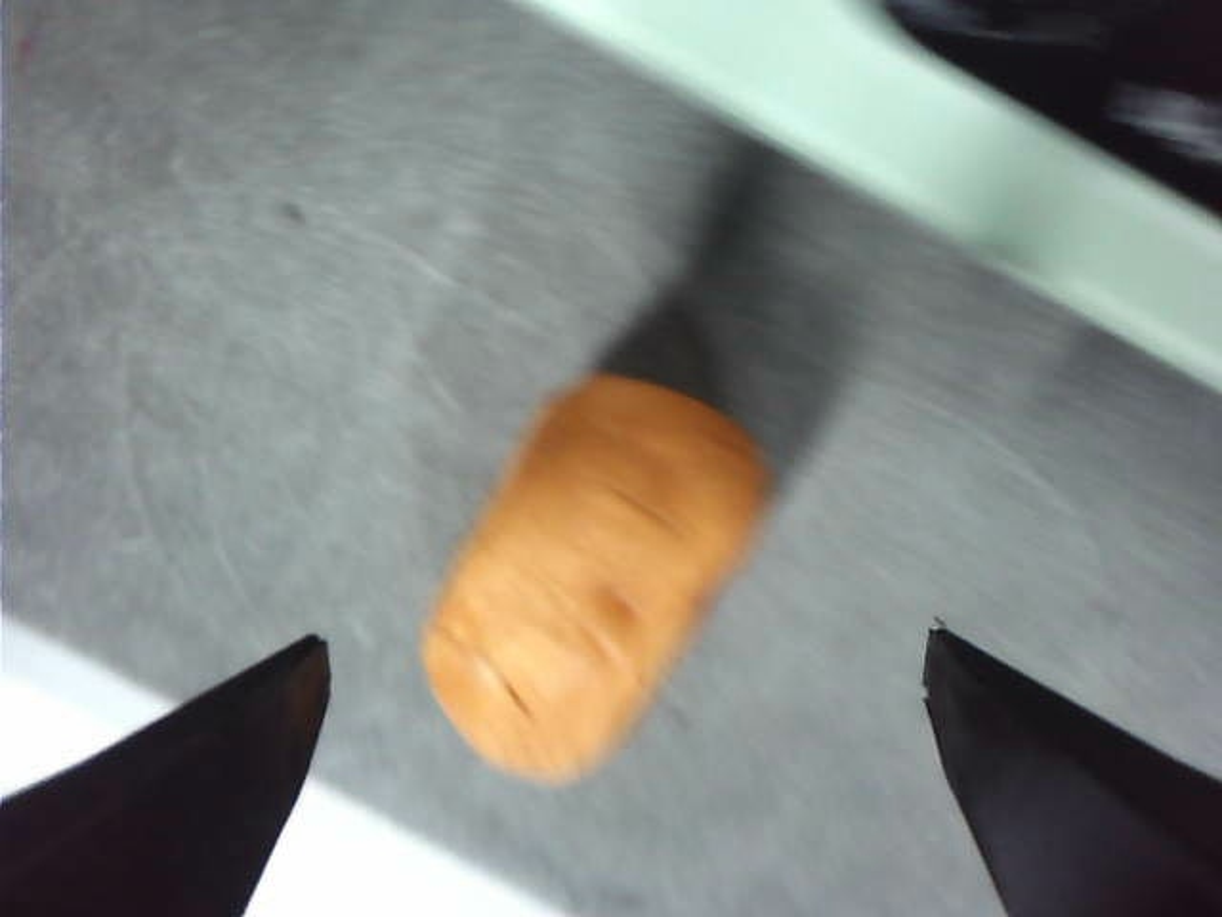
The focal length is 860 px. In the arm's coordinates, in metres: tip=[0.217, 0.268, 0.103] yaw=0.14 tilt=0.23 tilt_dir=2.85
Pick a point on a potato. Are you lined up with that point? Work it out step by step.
Potato: at (594, 570)
Spot straight below the gripper: (667, 577)
Gap right in the image ≈ -0.013 m
Gap up in the image ≈ 0.000 m
Image right, in the arm's axes = (cos(yaw), sin(yaw)) = (cos(0.14), sin(0.14)) = (0.990, 0.140)
Image up, in the arm's axes = (-sin(yaw), cos(yaw)) = (-0.140, 0.990)
Move = gap right * image right + gap up * image up = -0.013 * (0.990, 0.140) + 0.000 * (-0.140, 0.990) = (-0.013, -0.002) m
Goal = tip + move = (0.217, 0.268) + (-0.013, -0.002) = (0.204, 0.266) m
Length of the move = sqrt((-0.013)^2 + (-0.002)^2) = 0.013 m
Lined up (within 0.02 m)? 0.013 < 0.02, so yes
